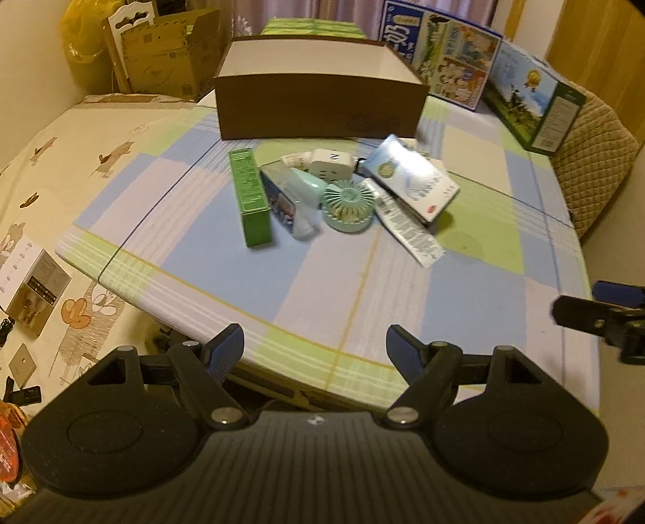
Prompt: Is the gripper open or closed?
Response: The gripper is open.

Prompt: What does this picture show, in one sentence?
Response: It shows a black gripper in front of a cloth-covered table with small packages and objects in the middle and larger boxes at the back.

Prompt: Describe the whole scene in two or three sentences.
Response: A table with a checked cloth in pastel blue, green and white holds a cluster of small items, including a slim green box, a ridged green round object and a white box. Behind them sit a large open brown box and some colourful printed boxes. A black gripper reaches in from the bottom, and a floor covering with bear pictures is visible to the left.

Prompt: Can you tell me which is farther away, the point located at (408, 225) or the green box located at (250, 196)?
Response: point located at (408, 225)

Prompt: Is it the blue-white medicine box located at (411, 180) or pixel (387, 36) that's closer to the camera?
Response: blue-white medicine box located at (411, 180)

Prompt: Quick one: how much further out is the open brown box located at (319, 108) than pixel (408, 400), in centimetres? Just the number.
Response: 36.2

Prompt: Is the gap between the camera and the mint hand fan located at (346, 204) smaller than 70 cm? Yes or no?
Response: yes

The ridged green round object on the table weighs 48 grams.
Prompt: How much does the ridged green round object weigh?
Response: 48 grams

